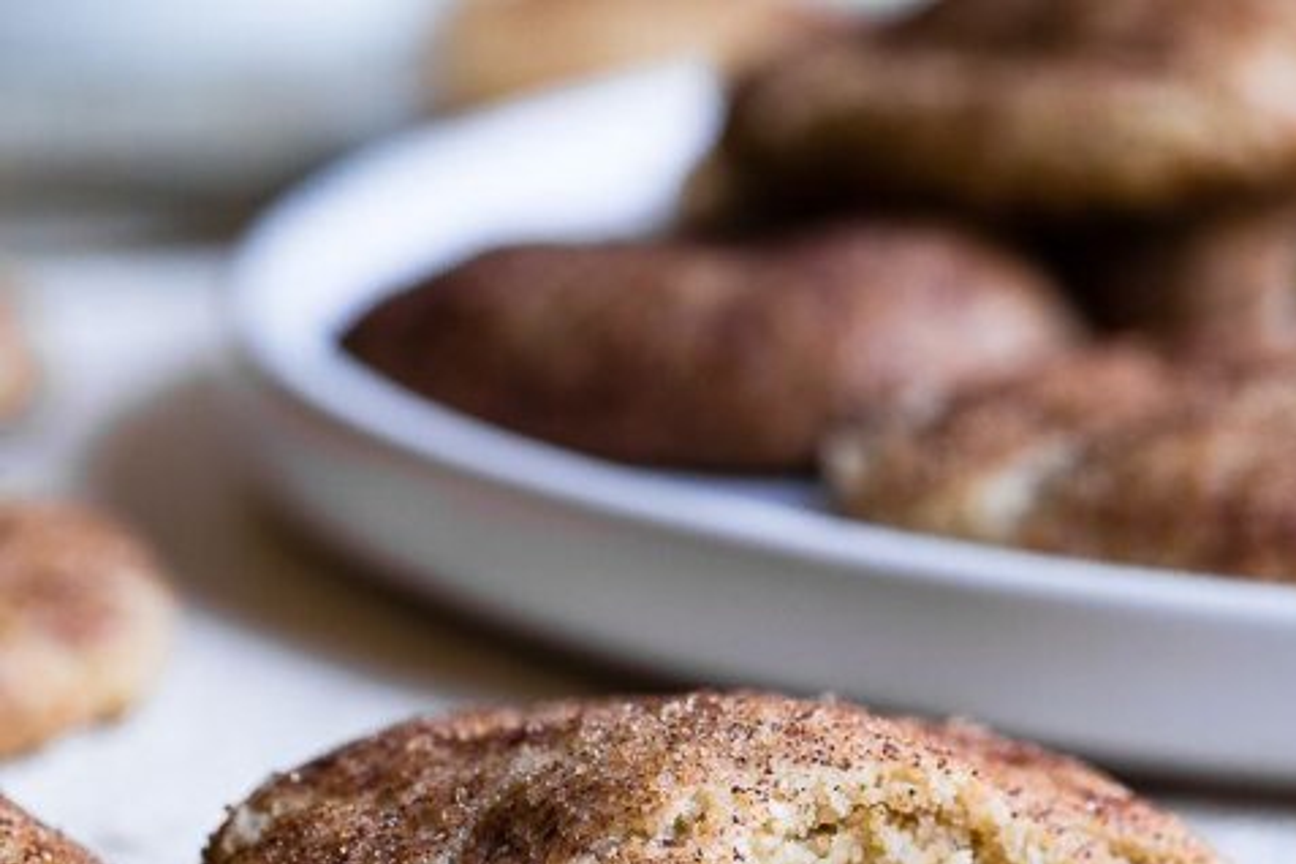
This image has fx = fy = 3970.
**Does the blurred cookie in background seen at (715, 335) lie beyond 8 in of the camera? (Y/N)**
Y

**Does the point at (653, 656) lie beyond 28 in of the camera? (Y/N)**
N

**Does the point at (1272, 642) lie beyond 20 in of the camera? (Y/N)**
N

**Does the point at (976, 161) lie beyond 10 in of the camera? (Y/N)**
Y

**Does the point at (281, 827) lie beyond 20 in of the camera? (Y/N)**
N

**Estimate the distance that separates the blurred cookie in background seen at (715, 335) and the point at (281, 827).**
4.7 in

